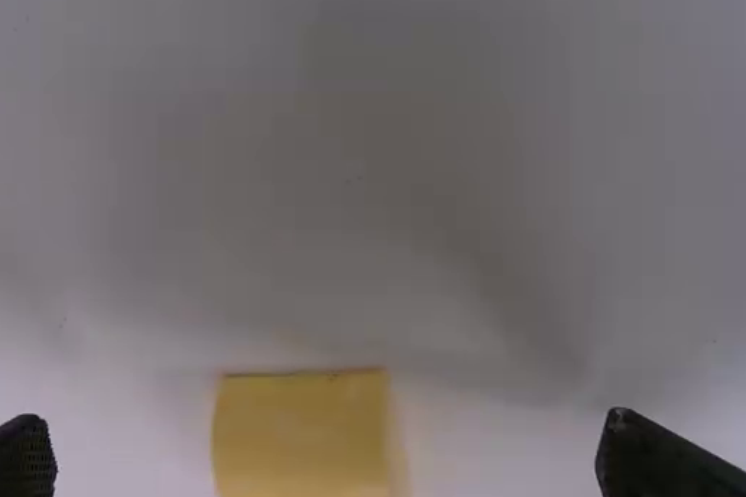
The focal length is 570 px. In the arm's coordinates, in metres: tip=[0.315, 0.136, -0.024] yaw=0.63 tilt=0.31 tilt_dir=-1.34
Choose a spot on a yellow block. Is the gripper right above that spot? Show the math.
Yellow block: pixel (307, 447)
Going straight down, the gripper lands at: (327, 417)
Error right in the picture ≈ -0.004 m
Error up in the picture ≈ -0.005 m
Picture right, in the arm's axes = (cos(yaw), sin(yaw)) = (cos(0.63), sin(0.63)) = (0.808, 0.589)
Picture up, in the arm's axes = (-sin(yaw), cos(yaw)) = (-0.589, 0.808)
Move = error right · picture right + error up · picture up = -0.004 · (0.808, 0.589) + (-0.005) · (-0.589, 0.808) = (0.000, -0.006) m
New position = tip + move = (0.315, 0.136) + (0.000, -0.006) = (0.315, 0.130) m
Distance to move = √(0.000² + (-0.006)²) = 0.006 m
Lined up (within 0.02 m)? 0.006 < 0.02, so yes
